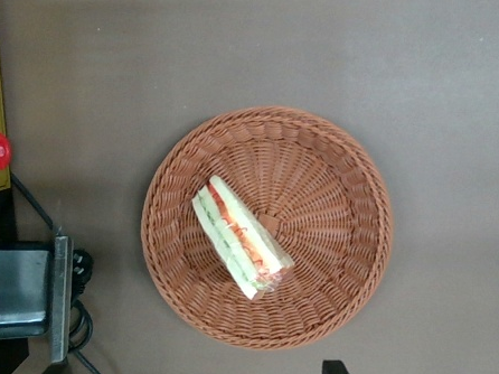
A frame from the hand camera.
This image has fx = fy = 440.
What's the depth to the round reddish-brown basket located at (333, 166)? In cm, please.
53.1 centimeters.
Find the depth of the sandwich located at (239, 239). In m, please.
0.466 meters.
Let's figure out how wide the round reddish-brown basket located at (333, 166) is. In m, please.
0.290 meters.
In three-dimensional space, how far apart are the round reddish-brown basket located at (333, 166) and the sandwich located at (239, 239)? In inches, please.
6.0 inches.
